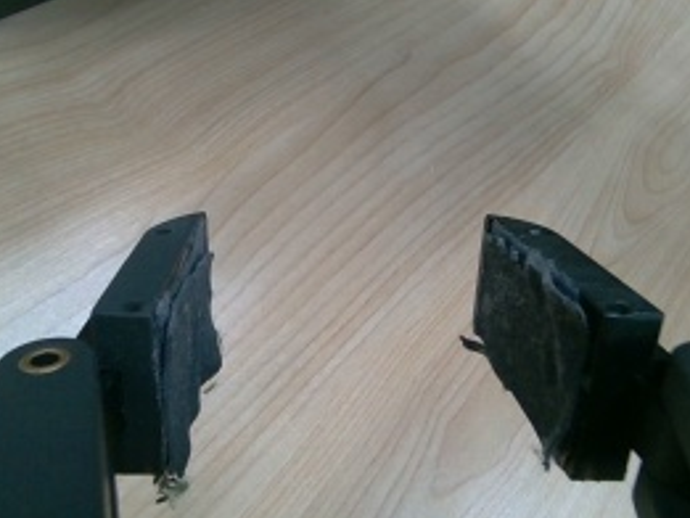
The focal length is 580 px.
Question: Checking: how far is the surface at (453,278) from my camera right now? I need it in meters. Just the number.
Answer: 0.231

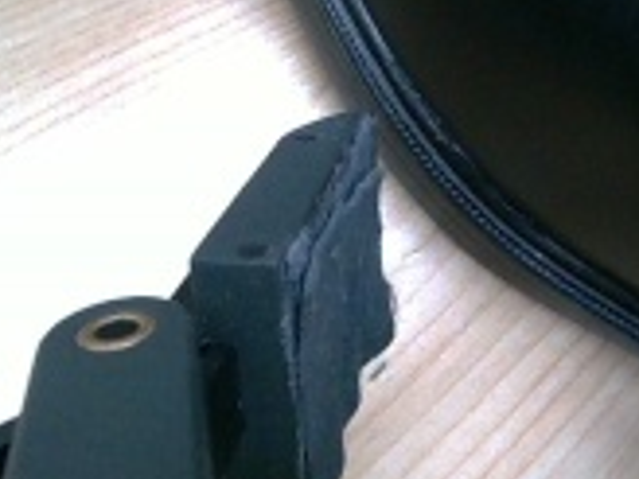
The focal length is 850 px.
Question: Checking: how far is the surface at (126,321) from my camera right now? I need it in meters. Just the number.
Answer: 0.078

